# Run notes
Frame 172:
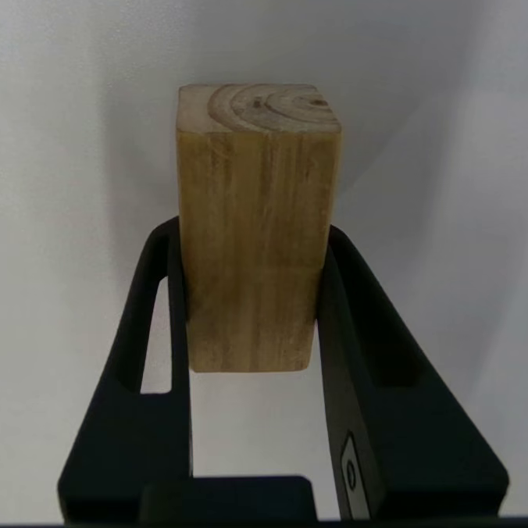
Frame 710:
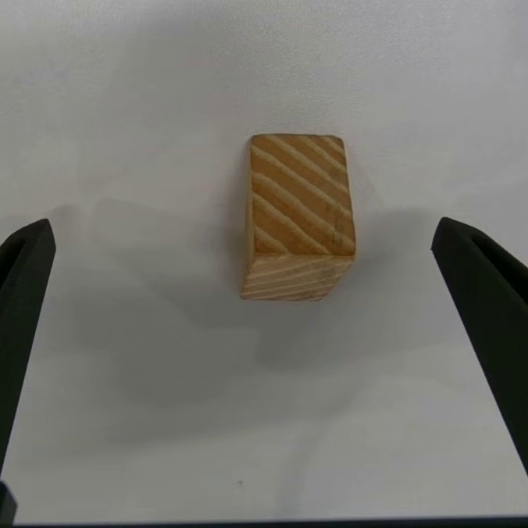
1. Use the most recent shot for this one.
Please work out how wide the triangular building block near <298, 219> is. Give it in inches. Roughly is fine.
1 inch.
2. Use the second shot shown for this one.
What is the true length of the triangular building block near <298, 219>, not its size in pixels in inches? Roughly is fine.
2 inches.
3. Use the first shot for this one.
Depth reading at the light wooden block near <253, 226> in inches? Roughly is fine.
4 inches.
